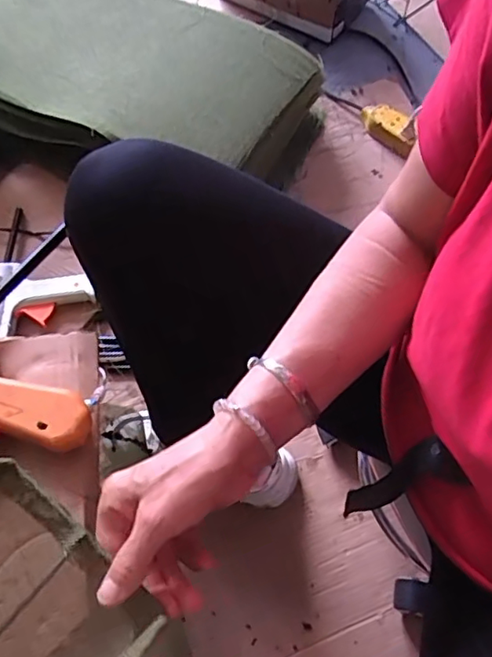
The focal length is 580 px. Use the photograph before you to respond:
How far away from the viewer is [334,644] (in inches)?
27.63

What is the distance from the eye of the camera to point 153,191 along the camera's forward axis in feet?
1.409

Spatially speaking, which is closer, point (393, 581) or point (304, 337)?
point (304, 337)

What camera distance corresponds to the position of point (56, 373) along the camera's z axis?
497mm

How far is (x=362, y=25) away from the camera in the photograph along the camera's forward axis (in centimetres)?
116.0

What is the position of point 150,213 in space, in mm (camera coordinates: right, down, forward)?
(-71, -85, 434)

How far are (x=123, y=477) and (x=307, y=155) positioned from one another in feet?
2.652

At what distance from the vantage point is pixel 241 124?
0.887 metres

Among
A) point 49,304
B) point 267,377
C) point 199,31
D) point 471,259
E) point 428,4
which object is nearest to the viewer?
point 471,259

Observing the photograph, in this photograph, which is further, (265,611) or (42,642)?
(265,611)

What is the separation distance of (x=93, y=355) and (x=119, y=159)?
6.85 inches

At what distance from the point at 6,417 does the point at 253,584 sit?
0.432m

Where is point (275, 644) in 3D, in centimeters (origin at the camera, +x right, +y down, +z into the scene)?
(3.7, 38.9, 70.1)

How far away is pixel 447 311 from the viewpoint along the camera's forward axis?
1.053 feet

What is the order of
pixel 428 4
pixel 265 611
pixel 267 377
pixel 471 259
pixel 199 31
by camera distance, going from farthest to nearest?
1. pixel 428 4
2. pixel 199 31
3. pixel 265 611
4. pixel 267 377
5. pixel 471 259

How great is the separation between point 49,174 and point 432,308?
0.800 meters

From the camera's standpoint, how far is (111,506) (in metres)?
0.354

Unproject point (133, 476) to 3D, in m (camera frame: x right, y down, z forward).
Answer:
(-0.068, 0.090, 0.351)

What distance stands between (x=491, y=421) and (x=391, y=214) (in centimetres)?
17.7

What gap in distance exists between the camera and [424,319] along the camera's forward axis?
13.92 inches

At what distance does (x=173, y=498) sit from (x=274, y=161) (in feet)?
2.244

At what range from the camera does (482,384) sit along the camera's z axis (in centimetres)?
29.6

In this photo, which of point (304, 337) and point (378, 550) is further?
point (378, 550)
